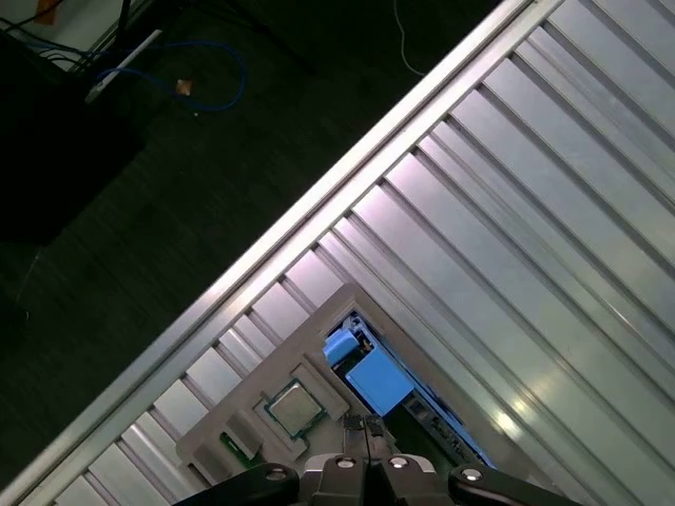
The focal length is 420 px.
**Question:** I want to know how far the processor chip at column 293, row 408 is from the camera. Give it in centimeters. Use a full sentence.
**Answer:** The depth of the processor chip at column 293, row 408 is 33.1 cm.

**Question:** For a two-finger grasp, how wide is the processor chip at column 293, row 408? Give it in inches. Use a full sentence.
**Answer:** The processor chip at column 293, row 408 measures 1.3 in across.

